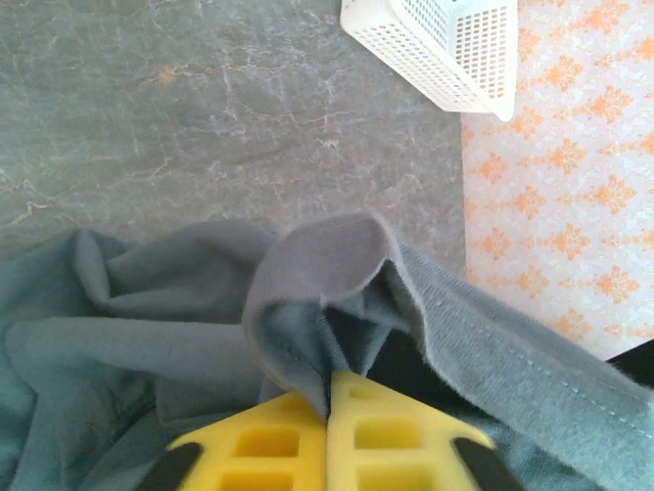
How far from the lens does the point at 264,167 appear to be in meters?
0.415

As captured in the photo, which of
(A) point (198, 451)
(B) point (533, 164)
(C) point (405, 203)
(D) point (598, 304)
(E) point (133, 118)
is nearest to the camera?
(A) point (198, 451)

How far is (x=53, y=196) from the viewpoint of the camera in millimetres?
282

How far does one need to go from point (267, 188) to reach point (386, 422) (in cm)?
36.4

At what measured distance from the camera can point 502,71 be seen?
0.649 meters

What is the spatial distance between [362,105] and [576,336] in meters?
0.513

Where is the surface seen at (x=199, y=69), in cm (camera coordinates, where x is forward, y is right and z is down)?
(36.6, -11.2, -16.2)

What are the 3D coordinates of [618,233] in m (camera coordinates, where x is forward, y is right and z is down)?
(0.619, 0.462, -0.020)

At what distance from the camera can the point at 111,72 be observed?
0.311 metres

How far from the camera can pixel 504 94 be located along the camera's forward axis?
64.0cm

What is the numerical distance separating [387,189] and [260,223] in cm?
23.0

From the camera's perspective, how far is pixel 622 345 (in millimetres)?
616

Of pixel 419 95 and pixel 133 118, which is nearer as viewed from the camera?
pixel 133 118

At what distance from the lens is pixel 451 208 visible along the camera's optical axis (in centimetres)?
70.3

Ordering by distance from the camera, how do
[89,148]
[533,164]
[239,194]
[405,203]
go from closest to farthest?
[89,148], [239,194], [405,203], [533,164]

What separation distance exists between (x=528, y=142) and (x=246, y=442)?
77.7 centimetres

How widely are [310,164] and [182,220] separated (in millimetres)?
172

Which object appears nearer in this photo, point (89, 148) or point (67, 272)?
point (67, 272)

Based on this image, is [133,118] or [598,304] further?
[598,304]

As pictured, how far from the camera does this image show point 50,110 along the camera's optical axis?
0.282 m

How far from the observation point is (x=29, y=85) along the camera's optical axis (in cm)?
27.3

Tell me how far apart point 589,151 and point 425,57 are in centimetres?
34.4

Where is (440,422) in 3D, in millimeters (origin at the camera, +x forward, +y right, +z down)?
(69, 20, 30)
